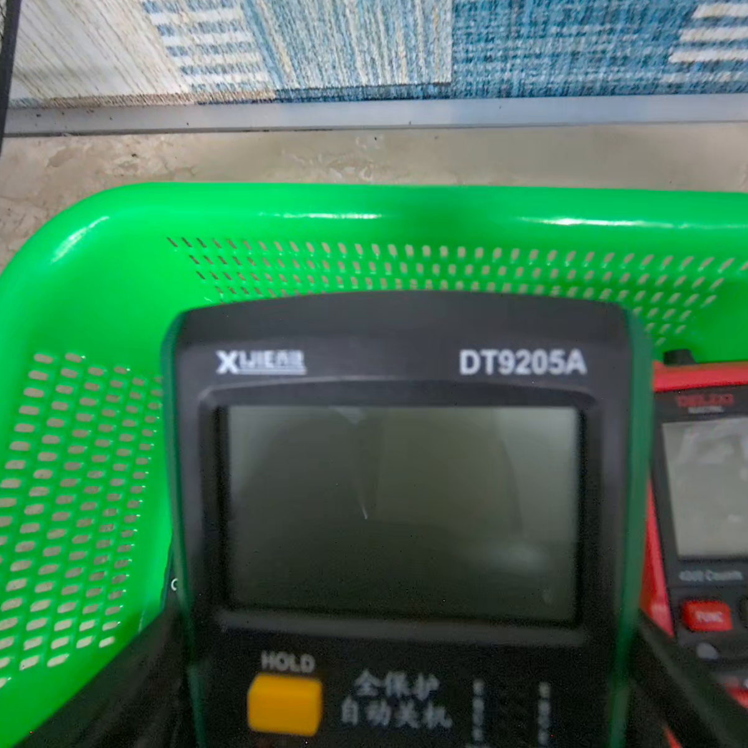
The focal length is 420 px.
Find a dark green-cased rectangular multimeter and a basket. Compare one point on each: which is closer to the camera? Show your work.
Dark green-cased rectangular multimeter: pixel (410, 442), depth ≈ 7.1 cm
Basket: pixel (747, 276), depth ≈ 16.6 cm
Compare the depths: 7.1 < 16.6
Closer to the camera: dark green-cased rectangular multimeter
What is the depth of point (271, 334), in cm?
7.0
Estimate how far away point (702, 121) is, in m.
0.273
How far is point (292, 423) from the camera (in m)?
0.072
